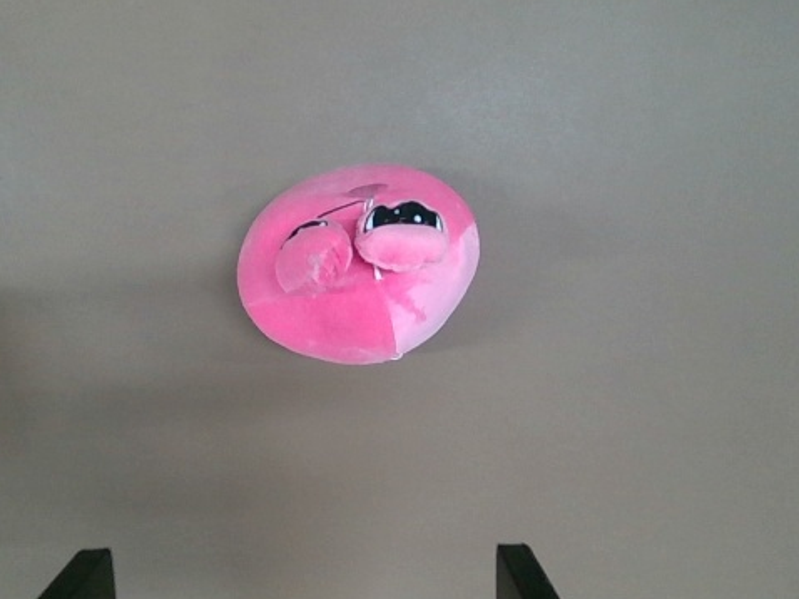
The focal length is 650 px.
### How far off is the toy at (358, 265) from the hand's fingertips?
~11 in

